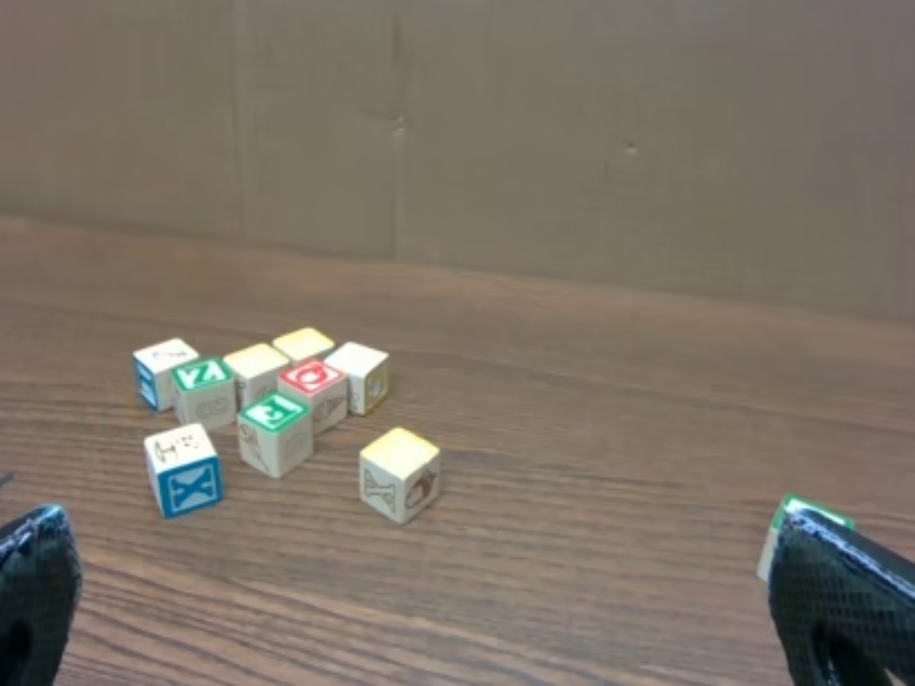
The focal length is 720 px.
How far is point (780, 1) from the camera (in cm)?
50.0
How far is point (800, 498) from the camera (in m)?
0.38
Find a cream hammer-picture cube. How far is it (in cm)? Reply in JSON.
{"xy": [354, 360], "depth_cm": 43.9}
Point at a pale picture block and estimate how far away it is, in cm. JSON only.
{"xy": [398, 462], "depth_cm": 35.2}
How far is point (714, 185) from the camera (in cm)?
56.2
